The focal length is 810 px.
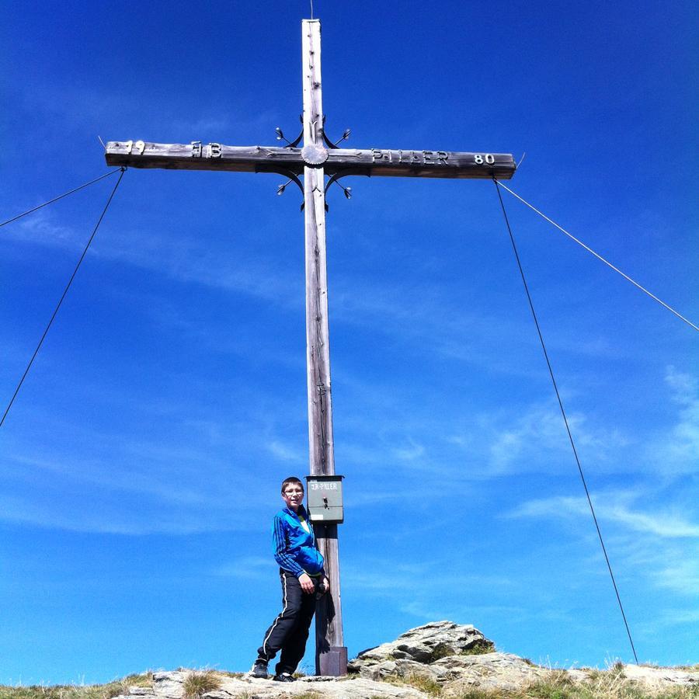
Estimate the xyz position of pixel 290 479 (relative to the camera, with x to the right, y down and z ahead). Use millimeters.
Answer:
(-676, 1500, 9367)

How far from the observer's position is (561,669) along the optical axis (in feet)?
30.6

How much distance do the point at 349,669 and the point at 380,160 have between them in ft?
22.5

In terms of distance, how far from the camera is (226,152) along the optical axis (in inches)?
452

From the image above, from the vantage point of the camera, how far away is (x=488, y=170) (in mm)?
12273

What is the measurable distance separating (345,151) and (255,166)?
51.3 inches

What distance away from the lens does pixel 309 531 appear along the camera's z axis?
9242mm

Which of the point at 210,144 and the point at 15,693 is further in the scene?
the point at 210,144

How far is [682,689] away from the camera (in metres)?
8.84

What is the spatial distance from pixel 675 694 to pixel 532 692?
5.41ft

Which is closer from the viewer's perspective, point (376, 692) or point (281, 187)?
point (376, 692)

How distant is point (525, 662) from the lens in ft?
30.6

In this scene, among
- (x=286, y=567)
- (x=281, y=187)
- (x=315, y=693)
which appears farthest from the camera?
(x=281, y=187)

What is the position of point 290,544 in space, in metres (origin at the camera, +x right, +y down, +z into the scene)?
(-0.65, 2.17, 9.07)

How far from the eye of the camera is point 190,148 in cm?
1152

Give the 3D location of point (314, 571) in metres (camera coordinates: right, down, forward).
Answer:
(-0.39, 2.49, 9.12)

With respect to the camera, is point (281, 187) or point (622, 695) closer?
point (622, 695)

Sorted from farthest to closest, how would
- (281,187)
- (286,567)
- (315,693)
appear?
(281,187)
(286,567)
(315,693)

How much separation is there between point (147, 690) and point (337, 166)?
719 centimetres

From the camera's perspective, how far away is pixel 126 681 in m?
8.89

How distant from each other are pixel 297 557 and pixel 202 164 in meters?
5.78

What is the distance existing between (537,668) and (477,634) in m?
0.82

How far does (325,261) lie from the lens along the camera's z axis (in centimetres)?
1082
